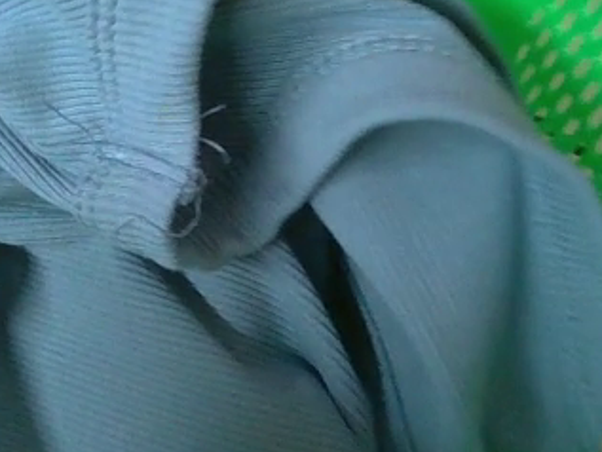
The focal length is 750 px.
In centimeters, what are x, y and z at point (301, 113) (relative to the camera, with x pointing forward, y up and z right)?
(13.4, 2.0, 0.0)

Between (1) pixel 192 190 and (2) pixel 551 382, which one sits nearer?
(1) pixel 192 190

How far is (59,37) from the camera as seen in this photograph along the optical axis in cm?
12.2

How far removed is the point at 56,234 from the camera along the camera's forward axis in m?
0.150

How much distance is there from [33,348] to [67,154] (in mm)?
44

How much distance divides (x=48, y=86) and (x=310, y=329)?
0.069m

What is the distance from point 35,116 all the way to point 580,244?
99 mm

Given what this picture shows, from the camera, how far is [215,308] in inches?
6.02

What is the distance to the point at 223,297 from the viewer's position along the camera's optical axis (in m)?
0.152

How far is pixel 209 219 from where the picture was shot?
13.6 cm

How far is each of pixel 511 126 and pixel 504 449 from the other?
69 mm

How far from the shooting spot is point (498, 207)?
140 mm

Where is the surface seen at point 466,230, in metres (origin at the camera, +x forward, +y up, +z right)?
(0.141, -0.001, 0.030)

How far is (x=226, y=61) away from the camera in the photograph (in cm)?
13.3

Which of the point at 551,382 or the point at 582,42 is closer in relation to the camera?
the point at 551,382

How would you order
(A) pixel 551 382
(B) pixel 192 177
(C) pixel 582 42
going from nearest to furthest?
(B) pixel 192 177 → (A) pixel 551 382 → (C) pixel 582 42

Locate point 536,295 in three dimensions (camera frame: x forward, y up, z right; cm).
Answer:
(14.7, -1.3, 4.4)

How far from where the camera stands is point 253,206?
0.461ft

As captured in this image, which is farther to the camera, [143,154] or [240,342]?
[240,342]

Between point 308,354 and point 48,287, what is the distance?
5.5 cm

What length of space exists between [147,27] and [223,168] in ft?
0.101

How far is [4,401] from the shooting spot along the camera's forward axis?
145 millimetres

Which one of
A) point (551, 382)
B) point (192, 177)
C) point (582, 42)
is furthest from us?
point (582, 42)
